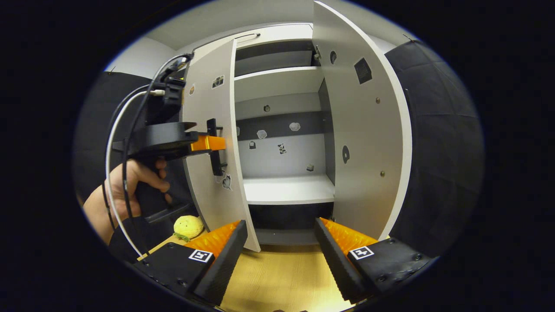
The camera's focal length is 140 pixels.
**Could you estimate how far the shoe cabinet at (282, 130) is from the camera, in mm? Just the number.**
643

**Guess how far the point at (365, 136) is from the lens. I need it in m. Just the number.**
0.173

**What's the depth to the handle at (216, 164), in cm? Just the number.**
26.5

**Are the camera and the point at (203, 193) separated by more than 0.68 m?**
no

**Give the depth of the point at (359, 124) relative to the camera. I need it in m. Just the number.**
0.188

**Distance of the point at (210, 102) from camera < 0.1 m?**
no

